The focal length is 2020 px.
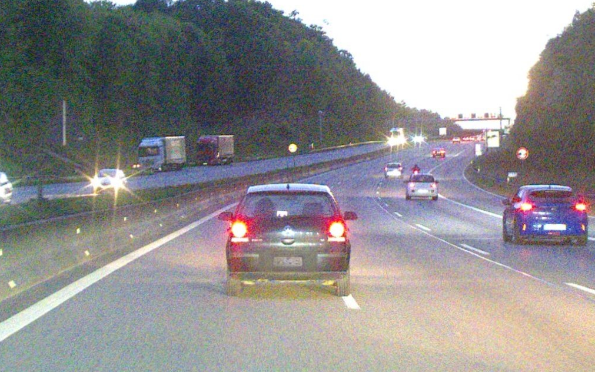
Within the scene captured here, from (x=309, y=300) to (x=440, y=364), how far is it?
26.0 ft

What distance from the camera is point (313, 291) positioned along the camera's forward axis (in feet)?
87.0

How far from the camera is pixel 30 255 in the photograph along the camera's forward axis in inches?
1052

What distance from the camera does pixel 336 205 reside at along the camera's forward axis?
24132 millimetres

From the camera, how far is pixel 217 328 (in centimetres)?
2000

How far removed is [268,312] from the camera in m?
22.6

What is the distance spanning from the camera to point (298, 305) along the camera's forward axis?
77.8ft

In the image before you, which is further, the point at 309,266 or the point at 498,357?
the point at 309,266

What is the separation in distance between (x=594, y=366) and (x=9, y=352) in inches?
193

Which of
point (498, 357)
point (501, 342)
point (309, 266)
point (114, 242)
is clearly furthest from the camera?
point (114, 242)

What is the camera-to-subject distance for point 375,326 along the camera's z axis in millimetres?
20579

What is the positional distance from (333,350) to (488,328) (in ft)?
10.8

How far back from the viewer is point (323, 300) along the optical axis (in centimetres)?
2455

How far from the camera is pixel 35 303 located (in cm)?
2328

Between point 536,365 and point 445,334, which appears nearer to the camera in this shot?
point 536,365

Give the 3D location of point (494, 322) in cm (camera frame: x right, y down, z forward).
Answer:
(209, 143, 2138)

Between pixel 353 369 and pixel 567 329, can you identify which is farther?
pixel 567 329

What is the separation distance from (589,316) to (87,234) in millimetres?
13553

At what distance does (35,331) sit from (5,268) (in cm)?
501

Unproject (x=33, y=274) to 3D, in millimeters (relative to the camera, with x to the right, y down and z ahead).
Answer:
(-3426, 1142, 26104)

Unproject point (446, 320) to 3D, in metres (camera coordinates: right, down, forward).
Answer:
(1.59, 1.43, 21.58)

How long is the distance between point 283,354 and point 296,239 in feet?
21.5

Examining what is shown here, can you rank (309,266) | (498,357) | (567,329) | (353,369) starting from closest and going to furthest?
(353,369), (498,357), (567,329), (309,266)
